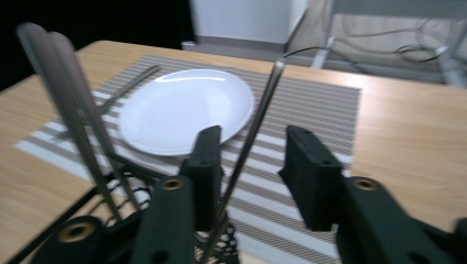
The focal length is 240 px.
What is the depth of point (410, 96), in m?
0.36
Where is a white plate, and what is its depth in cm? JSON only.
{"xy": [193, 100], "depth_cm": 39.2}
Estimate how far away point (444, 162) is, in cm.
27.3
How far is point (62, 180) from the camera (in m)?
0.30
